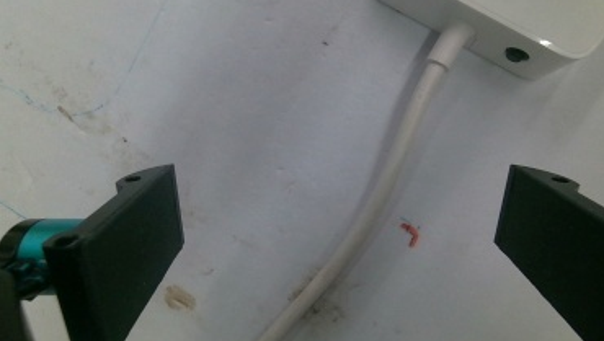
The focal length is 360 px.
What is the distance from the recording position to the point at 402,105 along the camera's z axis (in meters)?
0.156

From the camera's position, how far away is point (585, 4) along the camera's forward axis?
121 millimetres

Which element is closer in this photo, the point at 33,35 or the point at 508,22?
the point at 508,22

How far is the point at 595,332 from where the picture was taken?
6.9 centimetres

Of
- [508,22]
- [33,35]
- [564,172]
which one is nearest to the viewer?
[508,22]

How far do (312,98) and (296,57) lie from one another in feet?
0.065

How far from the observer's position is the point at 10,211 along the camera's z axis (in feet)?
0.582

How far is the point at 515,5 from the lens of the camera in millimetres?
123

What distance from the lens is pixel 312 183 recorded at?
161 millimetres

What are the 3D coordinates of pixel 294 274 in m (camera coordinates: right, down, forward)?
(-0.003, 0.048, 0.162)

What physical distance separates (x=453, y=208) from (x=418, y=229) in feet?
0.058

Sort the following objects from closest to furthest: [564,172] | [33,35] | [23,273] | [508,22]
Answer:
[23,273] < [508,22] < [564,172] < [33,35]

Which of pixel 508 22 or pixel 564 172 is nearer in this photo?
pixel 508 22

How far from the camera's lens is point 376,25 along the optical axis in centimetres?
15.6

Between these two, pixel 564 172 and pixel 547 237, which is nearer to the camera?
pixel 547 237

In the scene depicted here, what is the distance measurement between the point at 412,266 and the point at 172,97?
0.135m

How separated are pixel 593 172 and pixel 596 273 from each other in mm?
105

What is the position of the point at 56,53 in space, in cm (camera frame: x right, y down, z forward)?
(-11.9, -5.7, 17.3)

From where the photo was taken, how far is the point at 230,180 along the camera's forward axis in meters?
0.165

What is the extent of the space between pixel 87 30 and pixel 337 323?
182 mm

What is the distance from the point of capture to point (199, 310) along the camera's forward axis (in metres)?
0.167

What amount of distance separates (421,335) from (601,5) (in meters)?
0.144

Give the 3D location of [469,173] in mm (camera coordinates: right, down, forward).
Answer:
(73, 1, 153)
